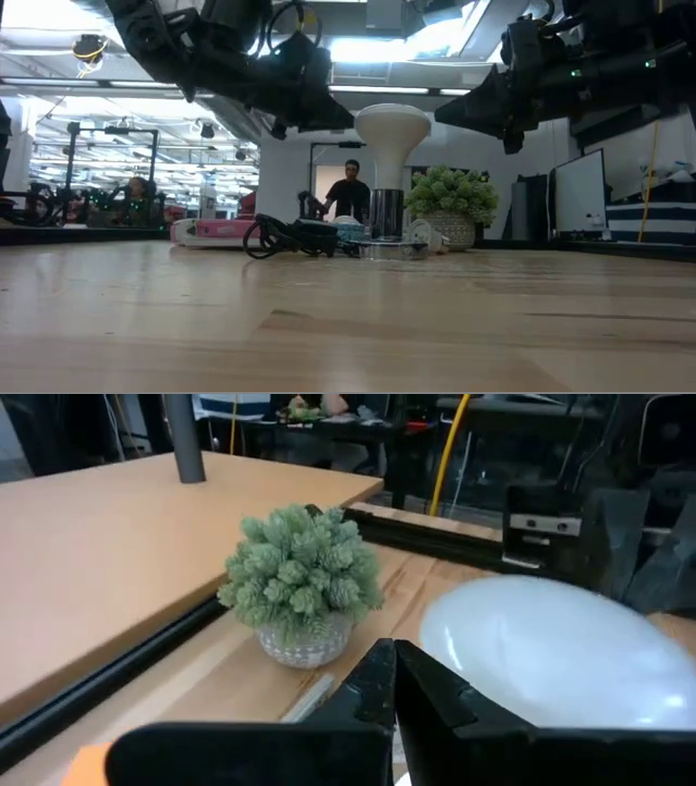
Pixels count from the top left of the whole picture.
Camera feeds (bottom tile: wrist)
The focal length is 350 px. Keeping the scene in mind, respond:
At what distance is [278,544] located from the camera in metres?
0.27

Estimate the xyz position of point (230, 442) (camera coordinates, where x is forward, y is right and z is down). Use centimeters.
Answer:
(210.4, -72.1, -90.8)

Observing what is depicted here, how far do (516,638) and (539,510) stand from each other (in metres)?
0.13

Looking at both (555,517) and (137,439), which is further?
(137,439)

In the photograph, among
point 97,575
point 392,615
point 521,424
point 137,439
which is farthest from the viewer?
point 137,439

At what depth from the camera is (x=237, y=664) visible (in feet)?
1.11

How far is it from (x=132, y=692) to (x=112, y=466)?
939 mm

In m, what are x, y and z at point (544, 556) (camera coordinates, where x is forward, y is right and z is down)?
(0.255, 0.140, -0.028)

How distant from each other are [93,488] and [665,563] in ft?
3.28

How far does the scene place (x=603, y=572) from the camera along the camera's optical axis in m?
0.18

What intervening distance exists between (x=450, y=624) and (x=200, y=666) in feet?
0.86

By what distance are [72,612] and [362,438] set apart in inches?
68.39

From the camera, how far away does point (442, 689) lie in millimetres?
71

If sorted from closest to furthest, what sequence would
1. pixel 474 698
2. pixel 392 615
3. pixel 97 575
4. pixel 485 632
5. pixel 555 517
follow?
1. pixel 474 698
2. pixel 485 632
3. pixel 555 517
4. pixel 392 615
5. pixel 97 575

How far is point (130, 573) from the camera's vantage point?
0.48m

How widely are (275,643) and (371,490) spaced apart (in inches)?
26.19

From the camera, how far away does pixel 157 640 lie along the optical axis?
334 millimetres

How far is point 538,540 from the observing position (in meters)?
0.25

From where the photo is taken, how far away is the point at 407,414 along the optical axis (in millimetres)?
1947

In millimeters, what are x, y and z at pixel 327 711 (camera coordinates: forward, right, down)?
(63, -4, 21)

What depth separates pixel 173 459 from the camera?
1.06 metres

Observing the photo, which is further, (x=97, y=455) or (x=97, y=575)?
(x=97, y=455)

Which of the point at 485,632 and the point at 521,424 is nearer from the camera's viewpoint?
the point at 485,632
